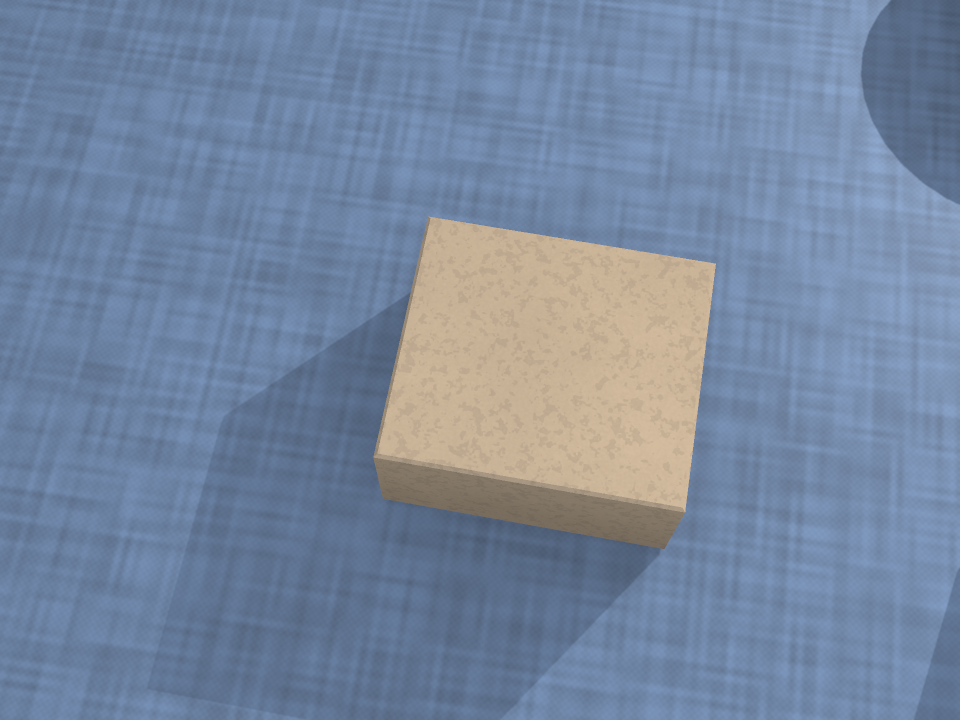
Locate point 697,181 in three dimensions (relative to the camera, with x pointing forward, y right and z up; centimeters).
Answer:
(34.3, 6.0, 4.9)

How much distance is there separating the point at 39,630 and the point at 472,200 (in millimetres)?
154

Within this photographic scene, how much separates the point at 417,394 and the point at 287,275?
0.068 meters

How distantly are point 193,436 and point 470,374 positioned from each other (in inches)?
3.04

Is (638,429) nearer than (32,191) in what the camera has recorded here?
Yes

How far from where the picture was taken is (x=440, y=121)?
1.147 ft

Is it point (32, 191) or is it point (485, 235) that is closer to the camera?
point (485, 235)

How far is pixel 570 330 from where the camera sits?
28.8 centimetres

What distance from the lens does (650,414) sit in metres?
0.280

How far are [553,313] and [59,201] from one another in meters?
0.144

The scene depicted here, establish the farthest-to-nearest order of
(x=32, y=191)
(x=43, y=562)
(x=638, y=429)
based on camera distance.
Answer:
(x=32, y=191) → (x=43, y=562) → (x=638, y=429)

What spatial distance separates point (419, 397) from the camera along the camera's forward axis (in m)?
0.282

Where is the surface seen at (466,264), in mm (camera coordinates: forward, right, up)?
(295, -3, 22)

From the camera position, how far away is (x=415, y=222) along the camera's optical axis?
337 mm

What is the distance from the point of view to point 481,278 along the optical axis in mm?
293

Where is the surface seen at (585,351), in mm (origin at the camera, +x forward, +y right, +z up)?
(286, 24, 2)

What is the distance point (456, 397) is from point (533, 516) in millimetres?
37

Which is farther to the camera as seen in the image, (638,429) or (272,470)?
(272,470)

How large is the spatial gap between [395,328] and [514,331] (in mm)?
48

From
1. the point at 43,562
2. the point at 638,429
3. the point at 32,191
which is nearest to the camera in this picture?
the point at 638,429

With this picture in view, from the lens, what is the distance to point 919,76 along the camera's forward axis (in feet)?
1.169

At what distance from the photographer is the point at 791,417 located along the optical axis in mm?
316

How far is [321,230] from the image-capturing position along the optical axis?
33.6 cm
